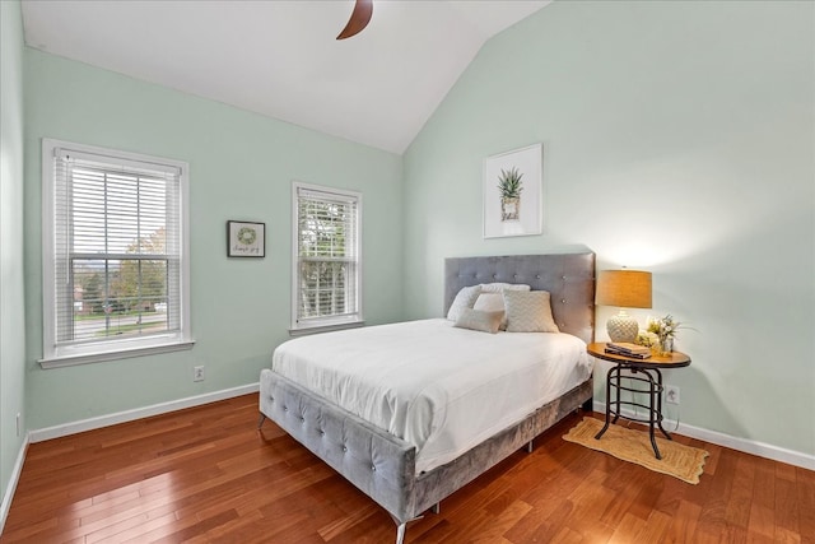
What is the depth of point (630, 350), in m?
2.469
